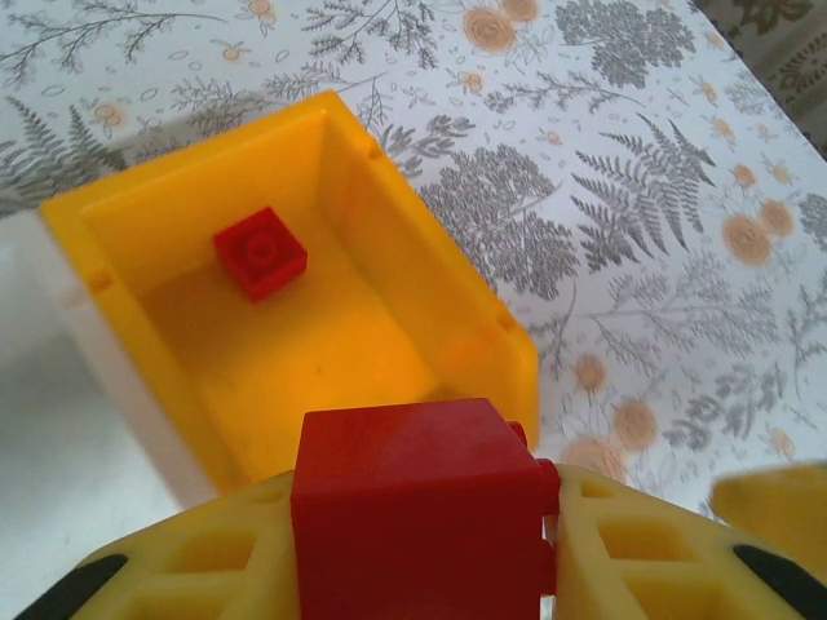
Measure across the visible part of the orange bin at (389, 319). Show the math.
Physical size ≈ 12.0 cm
Edges: (162, 403), (442, 228)
Size in pixels = √((442 - 162)² + (403 - 228)²) = 330 px
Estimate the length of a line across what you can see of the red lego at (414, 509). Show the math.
Physical size ≈ 3.9 cm
Edges: (291, 509), (557, 509)
Size in pixels = 557 - 291 = 266 px
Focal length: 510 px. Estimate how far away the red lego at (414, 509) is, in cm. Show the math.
Distance from the camera = focal length × physical size / size in pixels = 510 × 3.9 / 266 = 7.5 cm
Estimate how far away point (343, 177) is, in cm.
23.2
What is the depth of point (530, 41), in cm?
36.6
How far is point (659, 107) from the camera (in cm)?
37.9
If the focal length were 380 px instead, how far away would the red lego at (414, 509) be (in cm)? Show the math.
Distance from the camera = focal length × physical size / size in pixels = 380 × 3.9 / 266 = 5.6 cm
